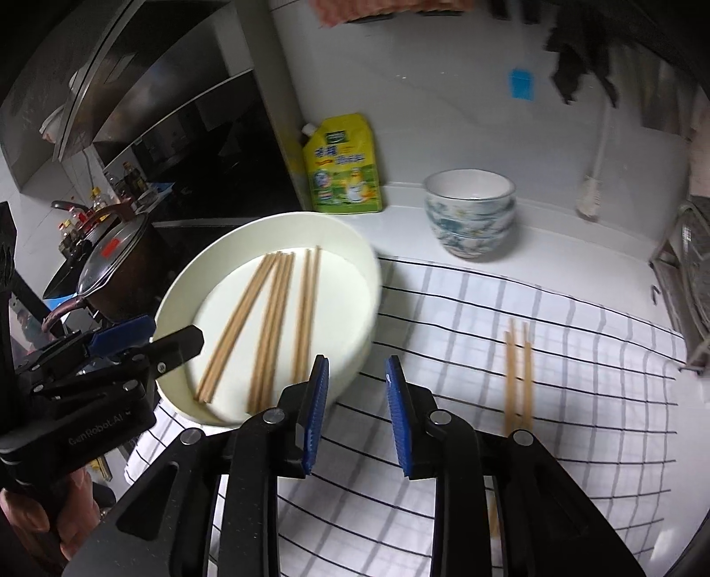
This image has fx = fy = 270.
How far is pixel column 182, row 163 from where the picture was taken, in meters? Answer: Estimated at 0.456 m.
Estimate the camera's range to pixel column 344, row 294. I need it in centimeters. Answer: Somewhere near 32.3 cm.
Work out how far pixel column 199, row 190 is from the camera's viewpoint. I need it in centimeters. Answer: Roughly 50.8 cm from the viewpoint.
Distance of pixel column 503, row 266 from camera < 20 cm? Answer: No.
